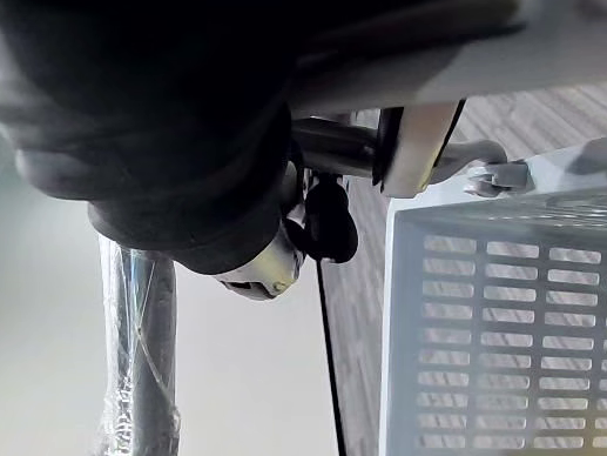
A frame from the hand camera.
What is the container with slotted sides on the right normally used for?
It is normally used for holding or carrying things.

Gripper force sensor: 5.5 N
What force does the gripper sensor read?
The gripper force sensor reads 5.5 N.

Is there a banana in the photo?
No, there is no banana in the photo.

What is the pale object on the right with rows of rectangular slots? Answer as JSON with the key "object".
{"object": "plastic basket"}

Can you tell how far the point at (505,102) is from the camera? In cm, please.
105.8

